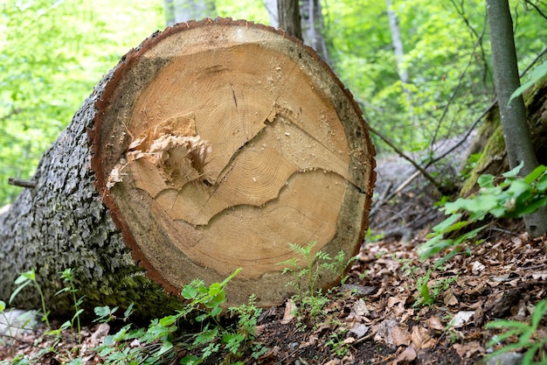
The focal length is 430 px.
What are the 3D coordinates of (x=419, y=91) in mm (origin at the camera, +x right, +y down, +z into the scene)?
(1875, -1164, 5547)

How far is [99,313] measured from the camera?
6.41ft

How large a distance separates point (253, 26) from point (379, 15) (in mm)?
12703

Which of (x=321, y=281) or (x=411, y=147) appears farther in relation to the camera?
(x=411, y=147)

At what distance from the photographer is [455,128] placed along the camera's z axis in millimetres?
4492

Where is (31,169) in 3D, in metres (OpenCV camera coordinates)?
(-5.33, -0.29, 9.55)

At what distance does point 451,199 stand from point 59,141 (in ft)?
10.2

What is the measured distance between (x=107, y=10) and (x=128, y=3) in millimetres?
434

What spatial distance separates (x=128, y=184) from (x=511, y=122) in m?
2.02

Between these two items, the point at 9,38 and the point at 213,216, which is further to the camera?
the point at 9,38

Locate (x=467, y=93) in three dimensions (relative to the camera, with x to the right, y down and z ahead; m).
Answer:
(1.82, -0.83, 4.05)

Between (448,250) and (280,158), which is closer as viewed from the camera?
(280,158)

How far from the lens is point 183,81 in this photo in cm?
219

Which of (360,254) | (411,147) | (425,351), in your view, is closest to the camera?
(425,351)

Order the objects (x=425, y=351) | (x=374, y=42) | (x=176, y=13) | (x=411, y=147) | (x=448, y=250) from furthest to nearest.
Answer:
(x=374, y=42), (x=176, y=13), (x=411, y=147), (x=448, y=250), (x=425, y=351)

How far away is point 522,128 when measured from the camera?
7.59ft

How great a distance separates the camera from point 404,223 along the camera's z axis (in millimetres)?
4281

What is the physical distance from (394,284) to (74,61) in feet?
20.2

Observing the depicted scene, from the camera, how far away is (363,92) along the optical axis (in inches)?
384

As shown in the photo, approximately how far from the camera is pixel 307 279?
2338mm

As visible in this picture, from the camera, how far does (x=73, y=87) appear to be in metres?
7.23

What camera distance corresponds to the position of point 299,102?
2.36 meters

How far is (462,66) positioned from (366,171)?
16.9ft
